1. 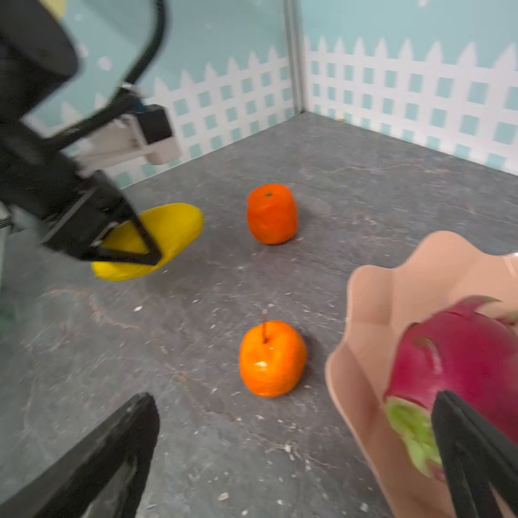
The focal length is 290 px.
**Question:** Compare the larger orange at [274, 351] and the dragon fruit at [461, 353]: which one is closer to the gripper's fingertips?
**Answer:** dragon fruit

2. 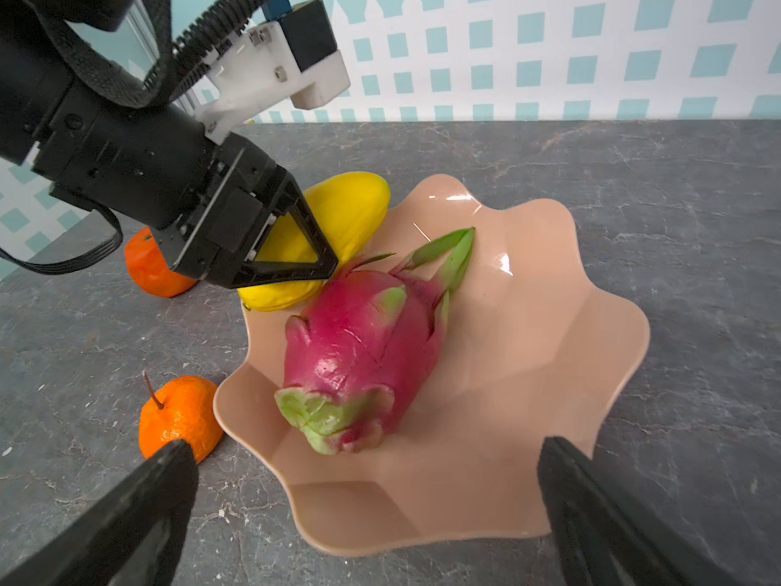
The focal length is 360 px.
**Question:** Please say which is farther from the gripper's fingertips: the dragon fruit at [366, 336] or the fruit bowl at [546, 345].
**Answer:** fruit bowl

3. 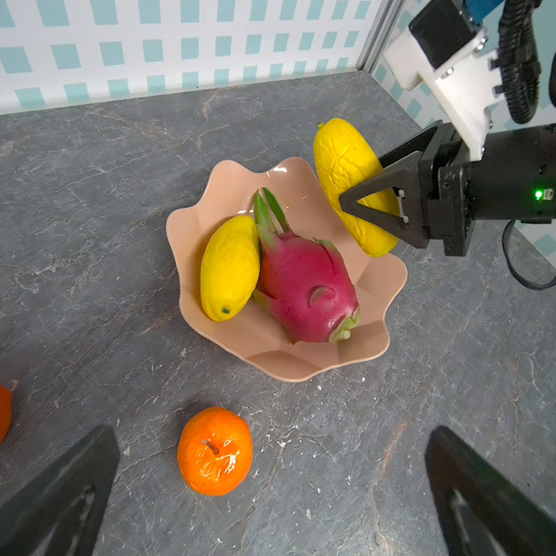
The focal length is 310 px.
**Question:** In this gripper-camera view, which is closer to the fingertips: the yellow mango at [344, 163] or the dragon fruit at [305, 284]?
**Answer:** dragon fruit

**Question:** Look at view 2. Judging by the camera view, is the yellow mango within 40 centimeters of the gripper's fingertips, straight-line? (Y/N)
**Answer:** Y

